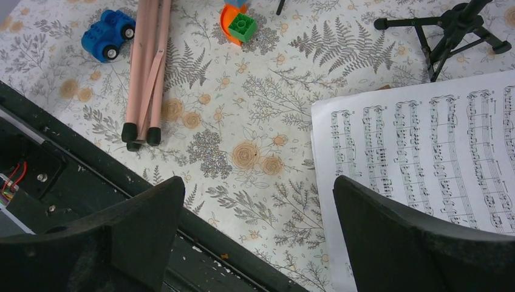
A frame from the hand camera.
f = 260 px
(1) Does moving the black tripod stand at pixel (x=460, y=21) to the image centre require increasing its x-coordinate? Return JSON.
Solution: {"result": "no"}
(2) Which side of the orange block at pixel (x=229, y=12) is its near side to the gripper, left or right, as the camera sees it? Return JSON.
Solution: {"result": "right"}
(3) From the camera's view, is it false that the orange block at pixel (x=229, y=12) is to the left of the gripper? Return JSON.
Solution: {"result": "no"}
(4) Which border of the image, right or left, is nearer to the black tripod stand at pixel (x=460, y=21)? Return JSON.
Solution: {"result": "right"}
